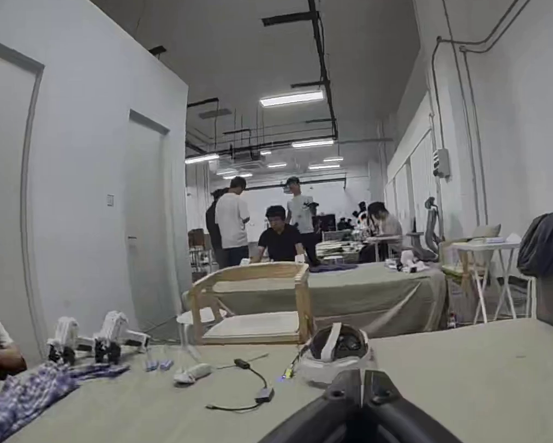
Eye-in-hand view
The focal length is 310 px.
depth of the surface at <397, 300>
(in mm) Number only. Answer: 1976
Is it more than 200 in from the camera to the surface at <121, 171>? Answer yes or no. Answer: no
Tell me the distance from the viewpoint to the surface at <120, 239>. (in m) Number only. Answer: 2.858
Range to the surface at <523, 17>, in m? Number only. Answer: 2.100
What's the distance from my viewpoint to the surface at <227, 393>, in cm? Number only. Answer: 74.4
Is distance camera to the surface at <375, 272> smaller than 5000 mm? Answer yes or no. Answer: yes
